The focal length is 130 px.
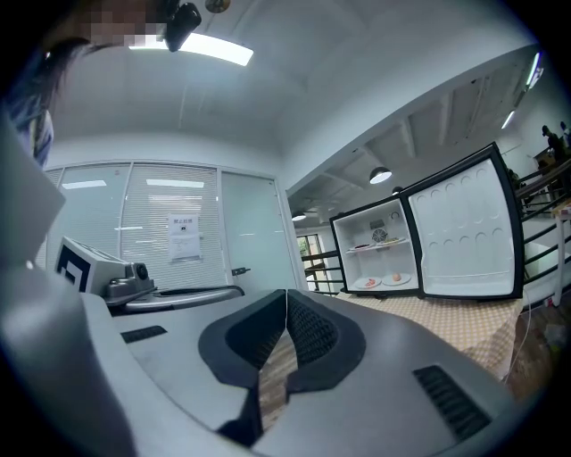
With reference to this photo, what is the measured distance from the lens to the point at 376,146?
10.976ft

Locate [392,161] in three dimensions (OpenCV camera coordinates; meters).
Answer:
(3.785, -2.328, 3.841)

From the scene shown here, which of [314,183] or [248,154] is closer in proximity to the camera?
[248,154]

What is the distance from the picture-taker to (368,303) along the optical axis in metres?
0.567

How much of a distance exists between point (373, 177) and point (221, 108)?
3357 millimetres

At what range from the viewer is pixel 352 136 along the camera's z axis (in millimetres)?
1330

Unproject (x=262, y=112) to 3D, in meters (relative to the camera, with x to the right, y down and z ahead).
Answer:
(-0.483, -2.291, 2.243)

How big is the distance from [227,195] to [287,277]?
137.3 cm

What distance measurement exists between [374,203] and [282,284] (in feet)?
5.070

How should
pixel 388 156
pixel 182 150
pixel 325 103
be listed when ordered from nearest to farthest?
pixel 182 150 → pixel 325 103 → pixel 388 156

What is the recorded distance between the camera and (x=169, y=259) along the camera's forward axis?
1074 mm

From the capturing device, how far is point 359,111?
1.217m

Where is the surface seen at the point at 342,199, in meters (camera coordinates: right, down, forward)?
(2.469, -1.176, 5.690)

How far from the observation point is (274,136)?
2.628m

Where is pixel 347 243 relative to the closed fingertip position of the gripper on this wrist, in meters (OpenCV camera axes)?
(0.388, 0.055, 0.692)

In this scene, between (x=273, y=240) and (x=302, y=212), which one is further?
(x=302, y=212)

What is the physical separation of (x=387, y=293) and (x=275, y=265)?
55.62 inches

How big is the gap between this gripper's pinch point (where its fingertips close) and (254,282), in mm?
1608

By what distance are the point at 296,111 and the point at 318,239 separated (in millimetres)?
3980

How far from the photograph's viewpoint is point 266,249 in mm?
1772

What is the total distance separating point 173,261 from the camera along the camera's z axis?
109.1 centimetres

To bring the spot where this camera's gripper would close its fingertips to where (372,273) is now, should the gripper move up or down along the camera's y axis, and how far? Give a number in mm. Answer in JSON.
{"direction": "down", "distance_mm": 259}

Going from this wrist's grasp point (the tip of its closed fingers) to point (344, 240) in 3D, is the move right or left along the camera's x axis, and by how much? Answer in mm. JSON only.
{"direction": "right", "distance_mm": 363}

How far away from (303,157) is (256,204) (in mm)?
1055

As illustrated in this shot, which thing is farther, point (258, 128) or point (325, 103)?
point (258, 128)

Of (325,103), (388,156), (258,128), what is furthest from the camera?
(388,156)

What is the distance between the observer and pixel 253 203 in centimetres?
187.2
